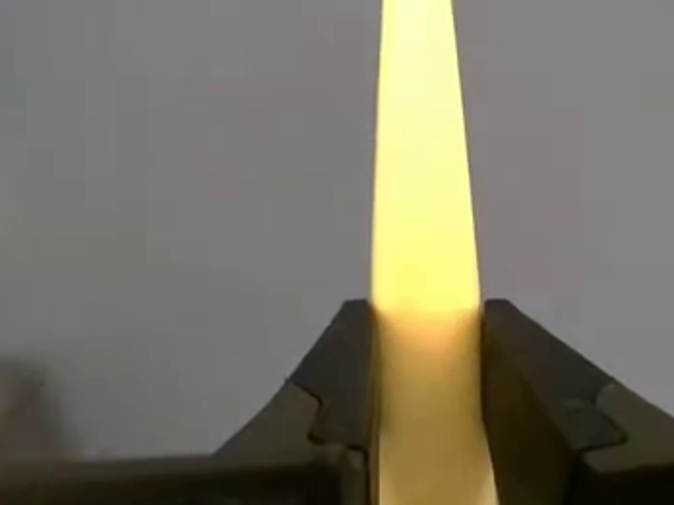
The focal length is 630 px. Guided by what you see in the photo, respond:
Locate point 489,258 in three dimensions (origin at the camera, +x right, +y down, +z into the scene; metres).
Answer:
(0.064, 0.002, 0.263)

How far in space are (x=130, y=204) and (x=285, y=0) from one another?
0.108 metres

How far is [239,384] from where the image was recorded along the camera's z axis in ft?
0.850

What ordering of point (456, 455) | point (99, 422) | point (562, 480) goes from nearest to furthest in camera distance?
point (562, 480)
point (456, 455)
point (99, 422)

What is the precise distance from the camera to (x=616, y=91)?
268 mm

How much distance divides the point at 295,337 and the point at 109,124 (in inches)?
4.64

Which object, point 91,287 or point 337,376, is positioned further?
point 91,287

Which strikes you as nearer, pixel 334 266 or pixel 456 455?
pixel 456 455

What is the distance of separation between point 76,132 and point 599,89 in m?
0.224

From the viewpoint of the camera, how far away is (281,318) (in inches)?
10.27

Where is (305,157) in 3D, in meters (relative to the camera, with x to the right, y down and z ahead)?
(-0.013, -0.040, 0.265)

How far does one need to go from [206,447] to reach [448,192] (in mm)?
187

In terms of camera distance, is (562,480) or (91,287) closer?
(562,480)

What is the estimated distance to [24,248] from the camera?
0.857 ft

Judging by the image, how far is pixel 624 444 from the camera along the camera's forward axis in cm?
6.2

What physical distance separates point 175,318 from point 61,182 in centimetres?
7.4

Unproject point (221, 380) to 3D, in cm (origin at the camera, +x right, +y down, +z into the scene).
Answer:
(-4.7, 5.2, 25.9)

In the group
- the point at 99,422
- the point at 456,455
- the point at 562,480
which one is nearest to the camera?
the point at 562,480

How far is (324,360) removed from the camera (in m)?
0.081

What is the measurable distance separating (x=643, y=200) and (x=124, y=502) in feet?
0.900

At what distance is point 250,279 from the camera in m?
0.262

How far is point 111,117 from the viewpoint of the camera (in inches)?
10.42

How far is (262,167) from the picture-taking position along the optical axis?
26.4 cm
